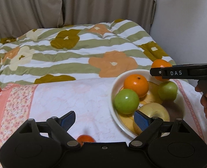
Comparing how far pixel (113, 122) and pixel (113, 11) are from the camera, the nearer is pixel (113, 122).
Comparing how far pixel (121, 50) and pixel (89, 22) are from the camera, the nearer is pixel (121, 50).
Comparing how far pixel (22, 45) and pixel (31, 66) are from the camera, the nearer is pixel (31, 66).
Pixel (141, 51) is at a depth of 27.5 inches.
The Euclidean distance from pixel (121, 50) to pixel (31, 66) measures 24.5 inches.
